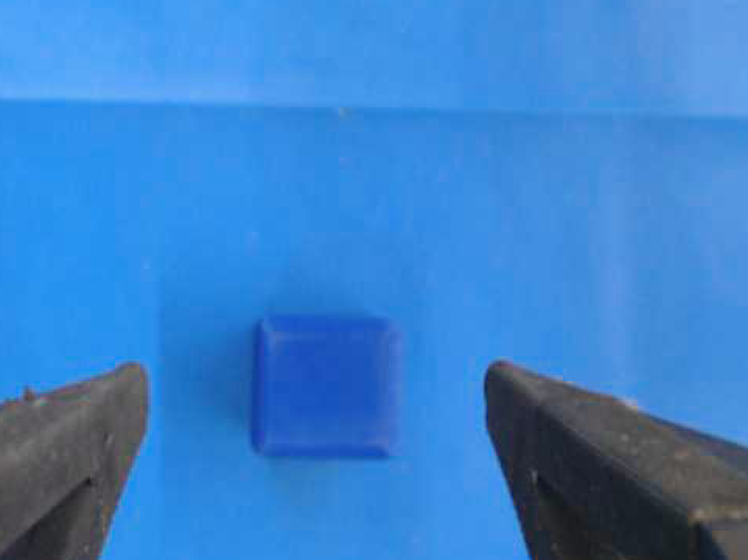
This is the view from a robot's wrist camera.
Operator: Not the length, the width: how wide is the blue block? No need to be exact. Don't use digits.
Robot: Four centimetres.
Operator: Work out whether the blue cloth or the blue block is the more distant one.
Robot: The blue cloth.
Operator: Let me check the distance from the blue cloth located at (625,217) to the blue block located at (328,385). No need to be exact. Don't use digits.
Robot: Eleven centimetres.
